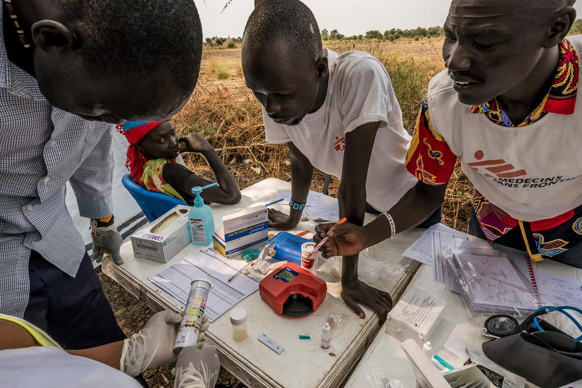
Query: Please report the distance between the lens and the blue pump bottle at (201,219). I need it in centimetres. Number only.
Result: 97.6
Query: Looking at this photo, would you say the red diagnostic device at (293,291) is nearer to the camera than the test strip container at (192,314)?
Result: Nope.
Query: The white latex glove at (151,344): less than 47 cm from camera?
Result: Nope.
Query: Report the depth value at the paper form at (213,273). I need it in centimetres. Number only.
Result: 89.1
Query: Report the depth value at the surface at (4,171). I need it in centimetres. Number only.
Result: 62.4
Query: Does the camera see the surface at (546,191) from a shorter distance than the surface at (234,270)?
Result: Yep.
